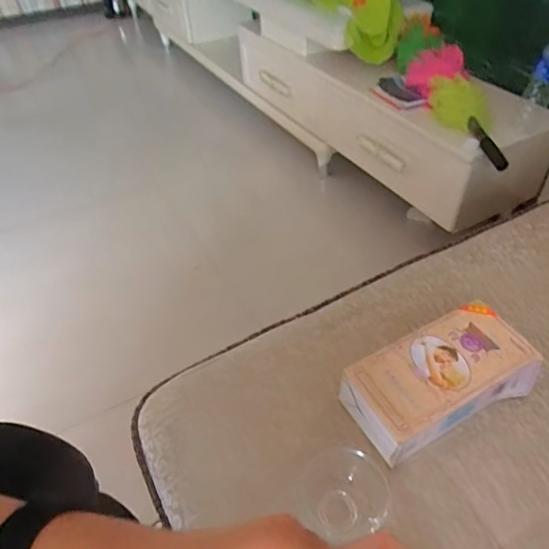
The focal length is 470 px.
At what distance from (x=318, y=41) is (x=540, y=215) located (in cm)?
89.3

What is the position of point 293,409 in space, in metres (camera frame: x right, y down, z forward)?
(0.021, 0.150, 0.515)

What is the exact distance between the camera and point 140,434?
0.517 meters

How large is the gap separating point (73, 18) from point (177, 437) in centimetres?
263.0

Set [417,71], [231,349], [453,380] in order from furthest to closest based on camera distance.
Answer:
[417,71] > [231,349] > [453,380]

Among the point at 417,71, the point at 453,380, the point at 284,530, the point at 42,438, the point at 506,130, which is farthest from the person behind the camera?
the point at 417,71

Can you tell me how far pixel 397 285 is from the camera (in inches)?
25.55

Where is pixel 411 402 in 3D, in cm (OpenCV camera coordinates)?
(13.3, 12.4, 45.0)

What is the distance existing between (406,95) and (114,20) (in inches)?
78.93

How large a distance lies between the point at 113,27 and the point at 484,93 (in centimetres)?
208.5

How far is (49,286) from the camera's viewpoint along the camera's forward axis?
1.782 metres

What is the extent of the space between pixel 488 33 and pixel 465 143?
0.345m

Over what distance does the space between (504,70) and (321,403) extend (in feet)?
3.431

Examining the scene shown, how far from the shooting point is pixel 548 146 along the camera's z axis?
3.645ft

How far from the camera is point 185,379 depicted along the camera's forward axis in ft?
1.857

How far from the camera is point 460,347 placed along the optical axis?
1.615 feet

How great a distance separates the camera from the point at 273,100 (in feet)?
5.319

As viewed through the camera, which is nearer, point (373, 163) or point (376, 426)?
point (376, 426)

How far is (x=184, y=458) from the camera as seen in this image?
483 millimetres

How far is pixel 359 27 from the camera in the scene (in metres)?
1.200

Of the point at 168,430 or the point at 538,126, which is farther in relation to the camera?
the point at 538,126

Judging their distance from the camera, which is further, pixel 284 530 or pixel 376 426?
pixel 376 426

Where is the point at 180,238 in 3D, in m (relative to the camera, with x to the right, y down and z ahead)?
(-0.363, -0.135, 1.861)
